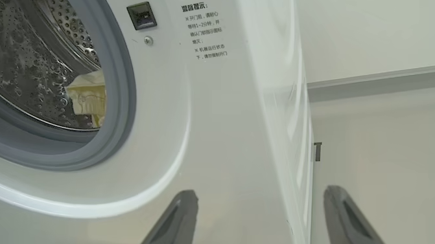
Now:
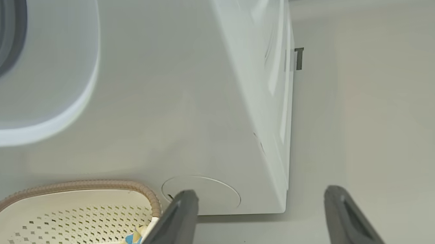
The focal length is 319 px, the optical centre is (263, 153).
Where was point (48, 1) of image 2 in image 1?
[154, 121]
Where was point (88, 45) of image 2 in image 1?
[175, 150]
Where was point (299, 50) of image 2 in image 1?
[318, 144]
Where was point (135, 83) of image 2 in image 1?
[205, 178]
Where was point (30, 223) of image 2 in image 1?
out of view
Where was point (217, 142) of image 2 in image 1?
[257, 224]
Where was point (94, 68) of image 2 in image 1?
[175, 166]
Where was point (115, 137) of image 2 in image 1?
hidden
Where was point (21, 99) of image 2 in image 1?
[108, 181]
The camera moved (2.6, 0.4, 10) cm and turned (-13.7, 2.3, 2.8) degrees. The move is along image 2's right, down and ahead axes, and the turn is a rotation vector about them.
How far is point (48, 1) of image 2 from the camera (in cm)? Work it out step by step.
Same point in image 1: (154, 121)
Lens distortion: too large to triangulate
Depth ≈ 25.0 cm
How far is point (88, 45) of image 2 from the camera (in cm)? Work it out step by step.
Same point in image 1: (175, 150)
Lens distortion: small
Without the rotation = (175, 150) rotated by (13.7, -2.3, -2.8) degrees = (156, 76)
Parallax in x = 156 - 88 = 68 px
Pixels from centre = 156 - 263 = -107 px
Depth = (focal length * move right - pixels from centre * move ahead) / parallax = (319 * 2.6 - (-107) * 10) / 68 = (829.4 - (-1070)) / 68 = 1899.4 / 68 = 27.9 cm
